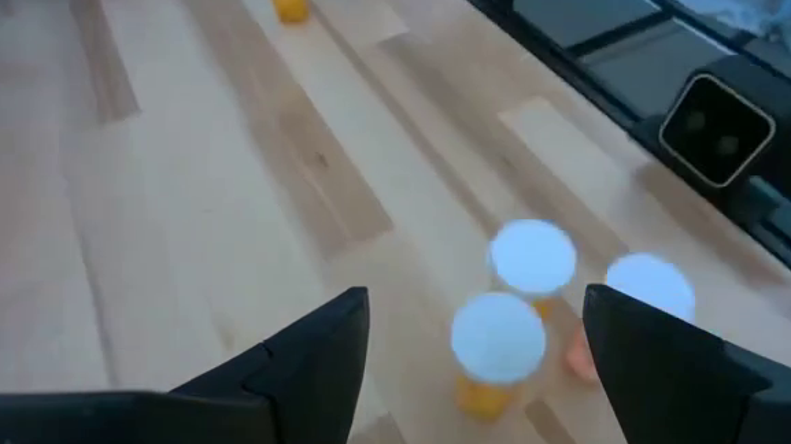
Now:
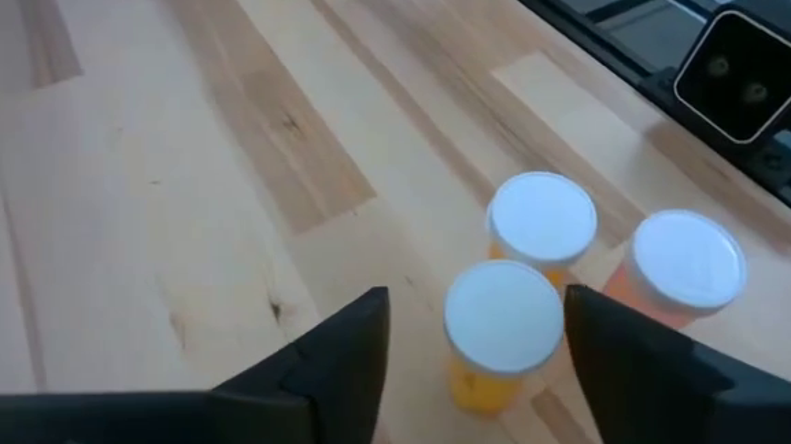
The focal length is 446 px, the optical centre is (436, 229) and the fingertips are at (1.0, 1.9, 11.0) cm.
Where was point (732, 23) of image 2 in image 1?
[706, 85]
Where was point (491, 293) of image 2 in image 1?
[488, 320]
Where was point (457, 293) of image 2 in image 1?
[461, 316]
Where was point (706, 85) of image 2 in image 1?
[687, 136]
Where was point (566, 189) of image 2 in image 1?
[550, 234]
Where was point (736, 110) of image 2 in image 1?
[713, 158]
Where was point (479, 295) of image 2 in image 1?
[479, 318]
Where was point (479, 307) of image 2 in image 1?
[479, 328]
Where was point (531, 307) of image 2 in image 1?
[520, 329]
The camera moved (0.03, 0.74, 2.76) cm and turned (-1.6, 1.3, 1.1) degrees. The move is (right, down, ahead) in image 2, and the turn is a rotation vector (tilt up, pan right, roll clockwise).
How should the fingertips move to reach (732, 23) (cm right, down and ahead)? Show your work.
Same point in image 1: (706, 85)
Lens distortion: small
Without the rotation = (706, 85) rotated by (1.6, -1.3, -1.1) degrees = (692, 68)
Disparity in y = 68 - 23 = 45 px
Pixels from centre = 68 - 229 = -161 px
Depth = (focal length * move down - pixels from centre * move ahead) / disparity = (446 * 0.74 - (-161) * 2.76) / 45 = (330.04 - (-444.36)) / 45 = 774.4 / 45 = 17.2 cm
Right of the camera ~ 11.6 cm
Down from the camera ~ -8.0 cm
Offset = (right, down, depth) - fingertips = (11.6, -8.0, 17.2) - (1.0, 1.9, 11.0) = (10.6, -9.9, 6.2) cm
Would the fingertips close on that exact spot? no
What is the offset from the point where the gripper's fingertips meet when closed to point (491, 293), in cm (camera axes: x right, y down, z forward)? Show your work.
Same point in image 1: (488, 320)
Lens distortion: small
Without the rotation = (488, 320) rotated by (1.6, -1.3, -1.1) degrees = (479, 306)
Disparity in y = 306 - 293 = 13 px
Pixels from centre = 306 - 229 = 77 px
Depth = (focal length * move down - pixels from centre * move ahead) / disparity = (446 * 0.74 - 77 * 2.76) / 13 = (330.04 - 212.52) / 13 = 117.52 / 13 = 9.0 cm
Right of the camera = (x - centre x) * depth / focal length = (491 - 436) * 9.0 / 446 = 1.1 cm
Down from the camera = (y - centre y) * depth / focal length = (293 - 229) * 9.0 / 446 = 1.3 cm
Offset = (right, down, depth) - fingertips = (1.1, 1.3, 9.0) - (1.0, 1.9, 11.0) = (0.1, -0.6, -2.0) cm
Would the fingertips close on that exact spot? maybe
